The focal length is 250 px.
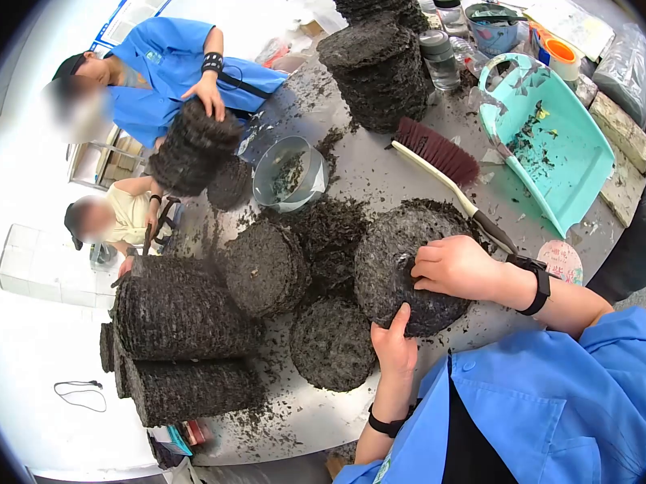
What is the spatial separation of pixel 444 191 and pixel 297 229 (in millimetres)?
361

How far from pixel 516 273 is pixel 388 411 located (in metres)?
0.270

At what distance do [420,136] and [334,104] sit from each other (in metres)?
0.357

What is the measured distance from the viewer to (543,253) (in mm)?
327

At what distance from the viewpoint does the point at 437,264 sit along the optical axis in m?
0.280

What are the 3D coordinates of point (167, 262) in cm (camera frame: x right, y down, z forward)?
(-48.7, 6.0, 66.9)

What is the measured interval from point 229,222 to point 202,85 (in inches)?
19.50

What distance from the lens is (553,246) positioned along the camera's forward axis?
1.037 feet

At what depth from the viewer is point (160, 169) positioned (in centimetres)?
60.0

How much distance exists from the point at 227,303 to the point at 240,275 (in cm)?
11.5

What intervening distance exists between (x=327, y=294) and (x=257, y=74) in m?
0.887

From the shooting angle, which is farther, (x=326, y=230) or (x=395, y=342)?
(x=326, y=230)

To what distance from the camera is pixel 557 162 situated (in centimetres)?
31.6

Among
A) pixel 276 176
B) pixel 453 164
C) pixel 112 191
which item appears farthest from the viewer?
pixel 112 191

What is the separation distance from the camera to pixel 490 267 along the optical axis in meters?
0.257

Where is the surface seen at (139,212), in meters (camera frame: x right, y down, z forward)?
(-0.958, -0.162, 1.034)

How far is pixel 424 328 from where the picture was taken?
34.0 cm

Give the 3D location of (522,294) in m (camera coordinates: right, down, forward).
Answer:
(0.254, 0.066, 0.237)

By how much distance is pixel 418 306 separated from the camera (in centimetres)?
33.7

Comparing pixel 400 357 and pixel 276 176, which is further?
pixel 276 176

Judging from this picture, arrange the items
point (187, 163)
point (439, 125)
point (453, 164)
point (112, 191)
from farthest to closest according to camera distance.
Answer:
point (112, 191) → point (187, 163) → point (439, 125) → point (453, 164)

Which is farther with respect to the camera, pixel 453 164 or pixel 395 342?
pixel 453 164

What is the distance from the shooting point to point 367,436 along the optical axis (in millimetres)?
310
